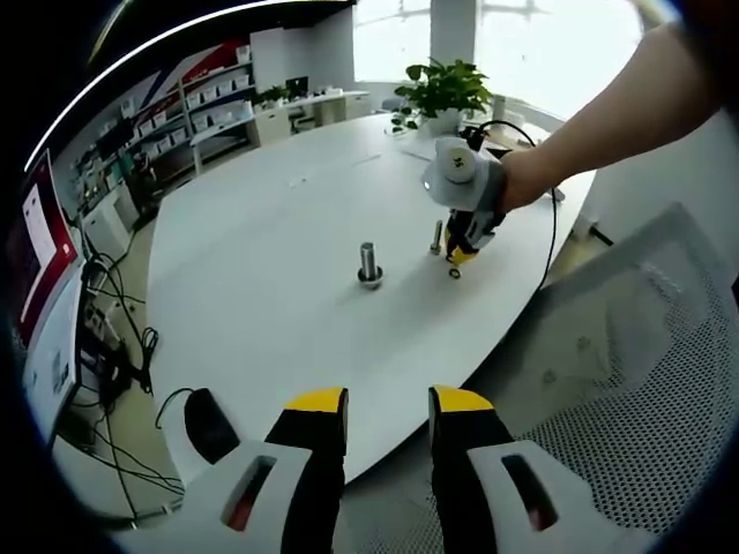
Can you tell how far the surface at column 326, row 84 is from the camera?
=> 140.8 inches.
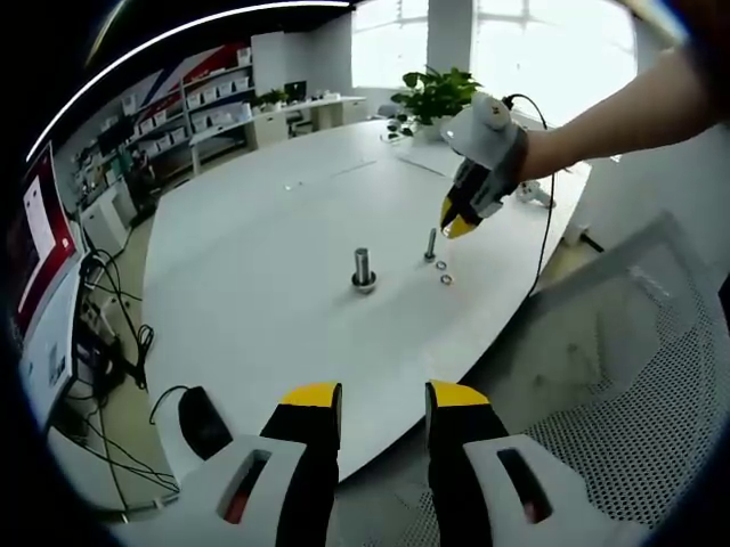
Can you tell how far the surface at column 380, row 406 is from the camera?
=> 9.5 inches.
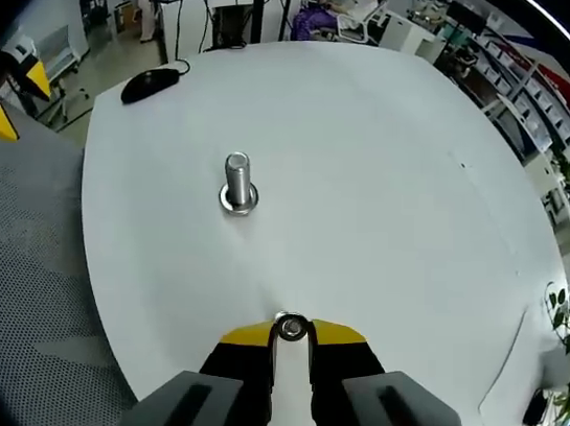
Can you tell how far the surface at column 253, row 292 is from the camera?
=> 7.2 inches.
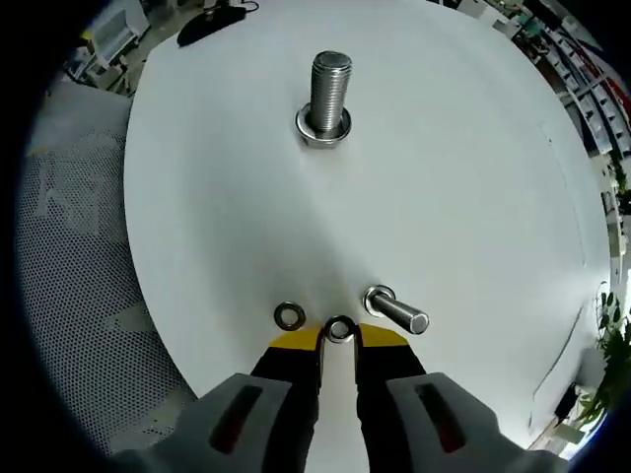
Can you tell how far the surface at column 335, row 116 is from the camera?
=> 4.4 inches.
